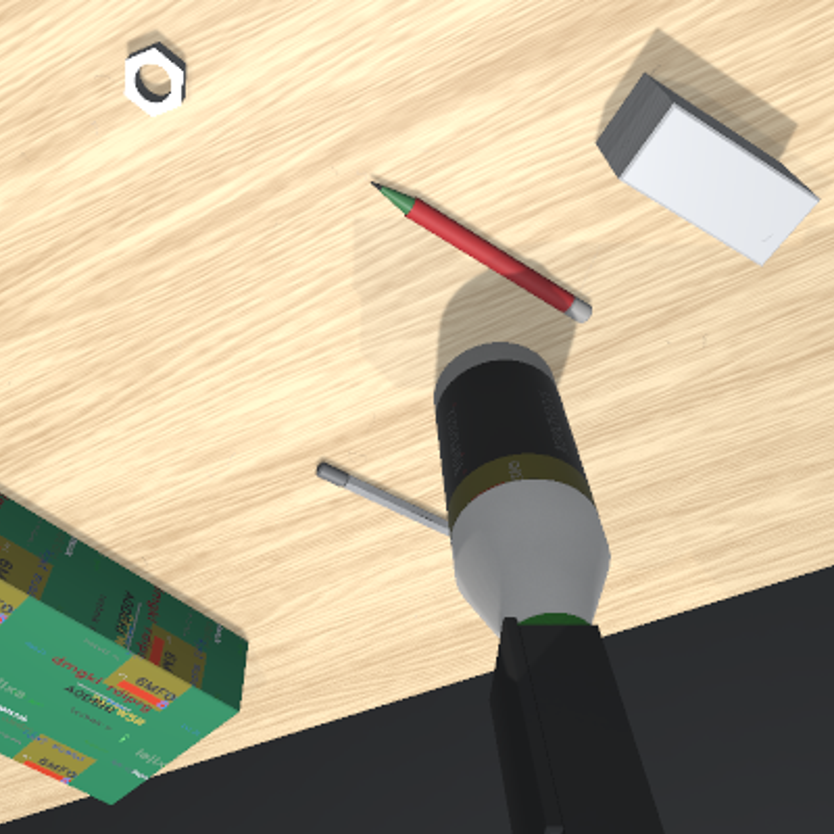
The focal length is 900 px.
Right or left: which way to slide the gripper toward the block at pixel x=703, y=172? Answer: Right.
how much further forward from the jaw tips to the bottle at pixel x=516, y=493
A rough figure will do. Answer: 16 cm.
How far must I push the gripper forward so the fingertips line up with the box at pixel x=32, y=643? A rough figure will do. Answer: 22 cm.
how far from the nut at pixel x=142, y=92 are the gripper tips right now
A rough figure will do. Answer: 26 cm.
